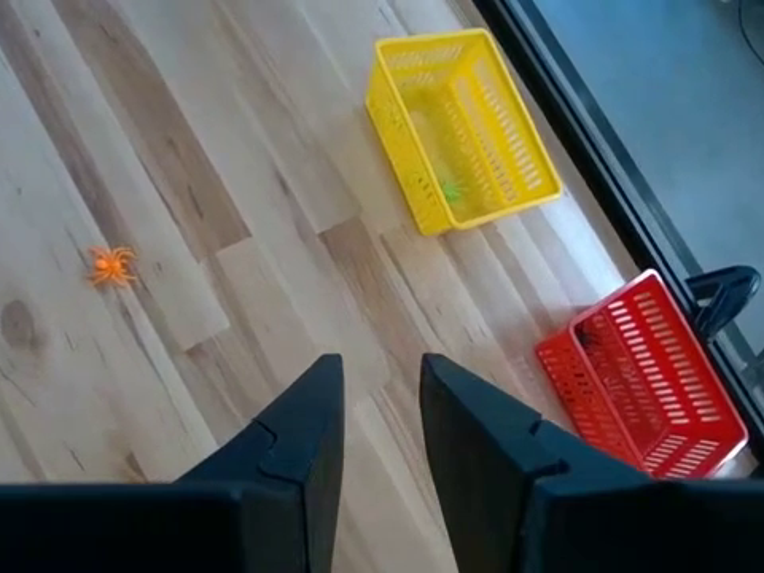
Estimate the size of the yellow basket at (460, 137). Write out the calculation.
Physical size ≈ 15.7 cm
Edges: (417, 37), (494, 217)
Apparent size = √((494 - 417)² + (217 - 37)²) = 196 px
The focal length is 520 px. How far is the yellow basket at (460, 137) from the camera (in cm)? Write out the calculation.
Depth = focal length × physical size / apparent size = 520 × 15.7 / 196 = 41.7 cm
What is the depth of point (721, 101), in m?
2.169
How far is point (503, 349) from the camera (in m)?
0.412
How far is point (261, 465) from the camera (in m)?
0.061
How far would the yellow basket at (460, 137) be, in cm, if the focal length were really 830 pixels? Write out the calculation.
Depth = focal length × physical size / apparent size = 830 × 15.7 / 196 = 66.5 cm
